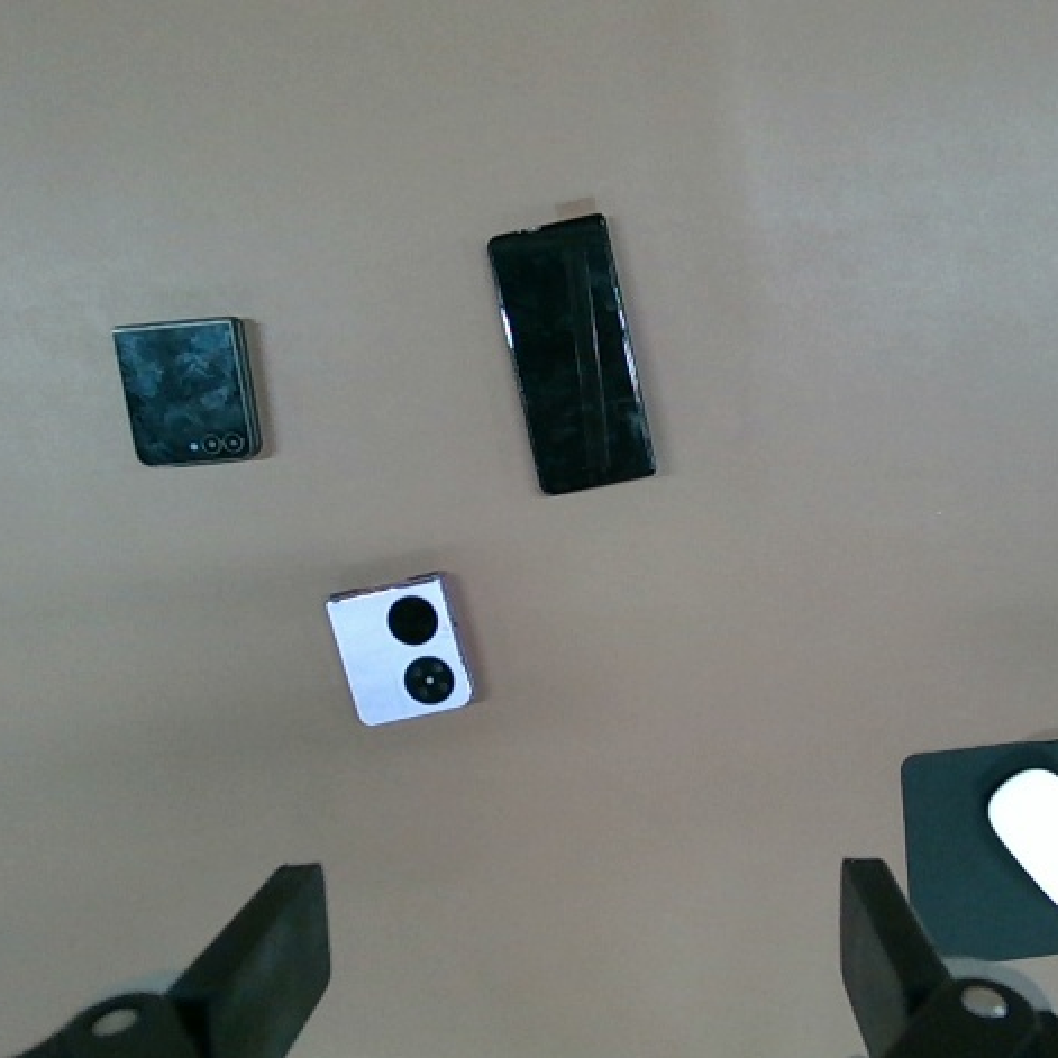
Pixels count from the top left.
How broad is the black flip near column 187, row 389 (centimeters)? Answer: I'd put it at 7.6 centimetres.
I'd like to know the width of the slab near column 571, row 356. I need it in centimeters. Answer: My estimate is 7.1 centimetres.
I'm curious how wide the lilac flip near column 403, row 654 is. I need it in centimeters. Answer: 7.5 centimetres or so.
Could you tell me how long the slab near column 571, row 356 is in the real world (centimeters)? Answer: I make the slab near column 571, row 356 about 15.6 centimetres.
